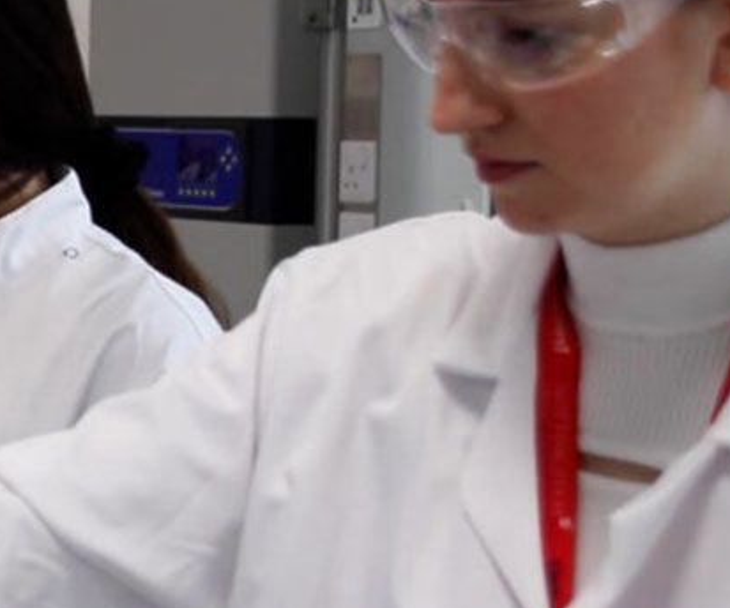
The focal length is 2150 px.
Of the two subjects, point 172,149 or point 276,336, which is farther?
point 172,149

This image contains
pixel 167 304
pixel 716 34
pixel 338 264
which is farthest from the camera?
pixel 167 304

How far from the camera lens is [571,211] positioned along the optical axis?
1.19 meters

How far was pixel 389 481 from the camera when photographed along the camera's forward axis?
4.22ft

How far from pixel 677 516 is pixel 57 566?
38 centimetres

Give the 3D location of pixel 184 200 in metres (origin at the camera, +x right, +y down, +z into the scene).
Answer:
(-0.29, -0.17, 3.42)

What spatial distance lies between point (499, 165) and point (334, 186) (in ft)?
6.69

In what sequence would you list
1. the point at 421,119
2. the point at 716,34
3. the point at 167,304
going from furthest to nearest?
the point at 421,119
the point at 167,304
the point at 716,34

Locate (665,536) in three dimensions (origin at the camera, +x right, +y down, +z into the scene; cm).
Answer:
(16, 12, 116)

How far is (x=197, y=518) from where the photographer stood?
132cm

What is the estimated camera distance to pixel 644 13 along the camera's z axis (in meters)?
1.14

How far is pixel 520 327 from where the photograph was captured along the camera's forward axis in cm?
129

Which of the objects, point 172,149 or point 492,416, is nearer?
point 492,416

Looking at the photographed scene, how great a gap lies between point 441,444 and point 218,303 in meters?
1.00

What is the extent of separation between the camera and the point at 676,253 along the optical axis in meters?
1.22

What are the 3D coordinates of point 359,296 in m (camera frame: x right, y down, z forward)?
(0.00, -0.01, 1.37)

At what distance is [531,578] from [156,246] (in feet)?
3.20

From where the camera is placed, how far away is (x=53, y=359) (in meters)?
1.87

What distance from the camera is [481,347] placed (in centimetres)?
129

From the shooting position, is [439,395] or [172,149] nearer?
[439,395]

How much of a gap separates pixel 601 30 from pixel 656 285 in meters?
0.17

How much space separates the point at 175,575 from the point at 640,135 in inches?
15.7

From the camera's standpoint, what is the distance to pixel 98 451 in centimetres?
133
